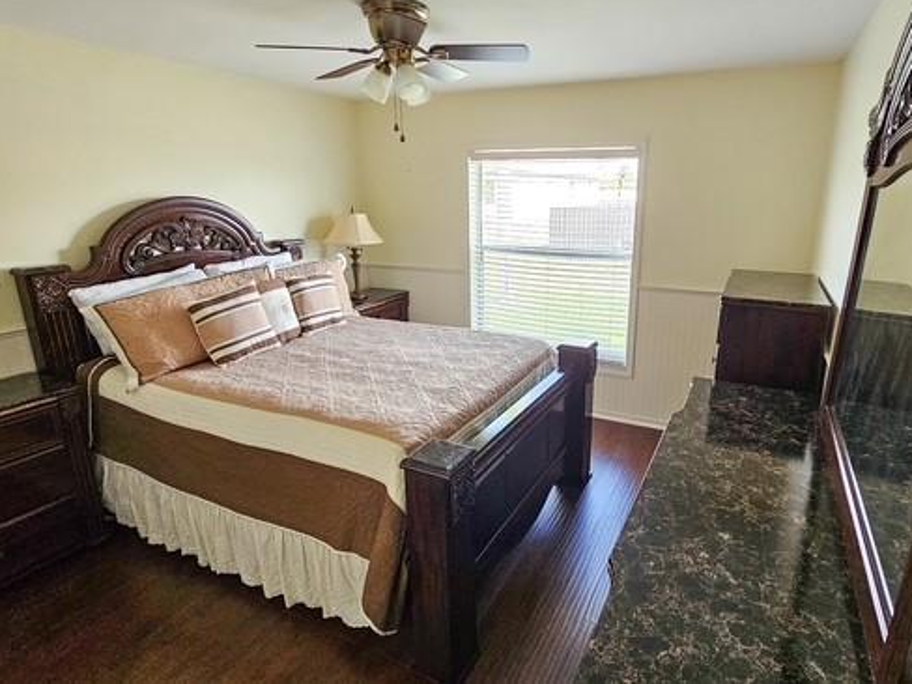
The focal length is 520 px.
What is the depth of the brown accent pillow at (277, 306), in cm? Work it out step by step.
Edge pixels: (270, 278), (290, 341)
Actual span ≈ 37.3 cm
Apparent span = √((290 - 270)² + (341 - 278)²) = 66 px
Distance = focal length × actual span / apparent span = 520 × 37.3 / 66 = 293.9 cm
